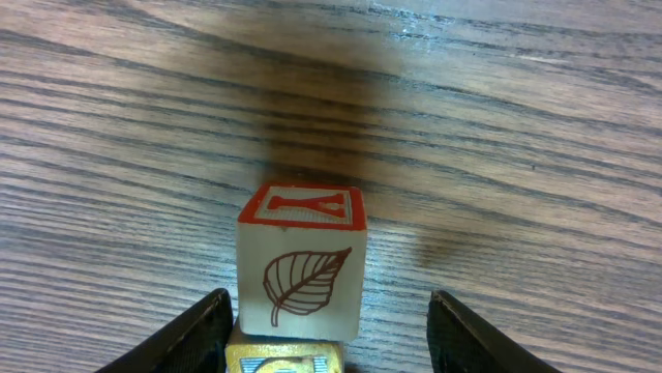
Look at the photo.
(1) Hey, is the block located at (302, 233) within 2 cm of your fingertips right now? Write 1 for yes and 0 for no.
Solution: 0
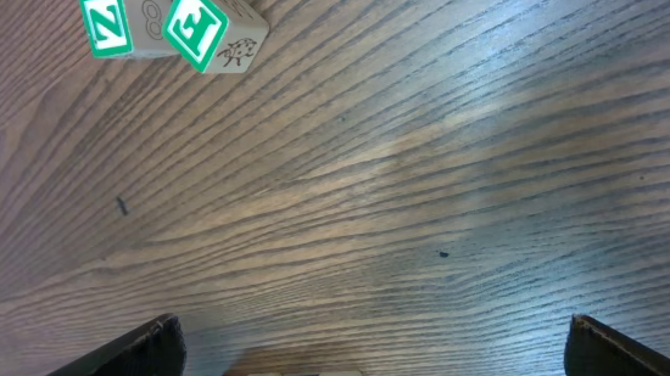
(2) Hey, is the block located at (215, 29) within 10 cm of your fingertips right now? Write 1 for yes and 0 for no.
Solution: 0
